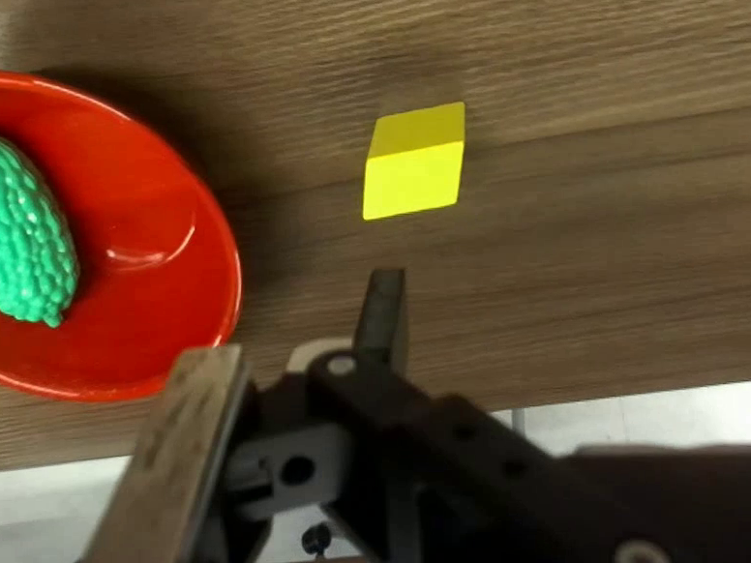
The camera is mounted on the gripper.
Side to side, the width of the yellow block located at (412, 169) is about 0.035 m.
The distance between the lens and the bumpy green toy located at (16, 250) is 0.298 m.
Looking through the camera, the yellow block located at (412, 169) is about 0.270 m away.
